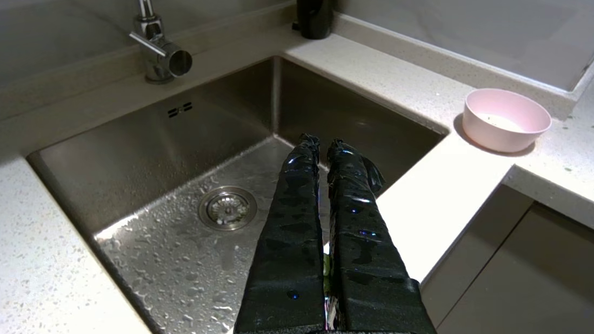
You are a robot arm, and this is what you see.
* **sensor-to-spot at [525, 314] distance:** 64.0 centimetres.
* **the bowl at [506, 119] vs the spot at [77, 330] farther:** The bowl at [506, 119].
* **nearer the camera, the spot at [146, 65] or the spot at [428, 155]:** The spot at [428, 155].
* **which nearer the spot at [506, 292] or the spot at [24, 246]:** The spot at [24, 246].
